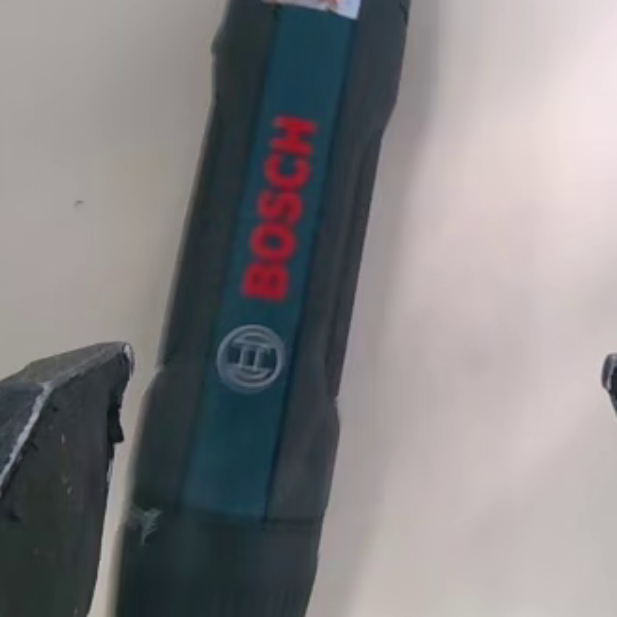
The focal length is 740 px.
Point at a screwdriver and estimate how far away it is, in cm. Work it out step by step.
Pixel: (239, 430)
Edge pixels: (182, 244), (356, 273)
Size in the image = √((356 - 182)² + (273 - 244)²) = 176 px
Physical size ≈ 3.3 cm
Depth = focal length × physical size / size in the image = 740 × 3.3 / 176 = 13.9 cm
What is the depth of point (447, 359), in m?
0.159
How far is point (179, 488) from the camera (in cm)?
12.6
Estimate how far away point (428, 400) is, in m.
0.158
